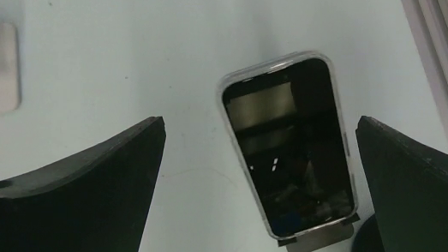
Distance from the fingertips to the small dark-grey stand seen at x=315, y=244: 23.5 centimetres.
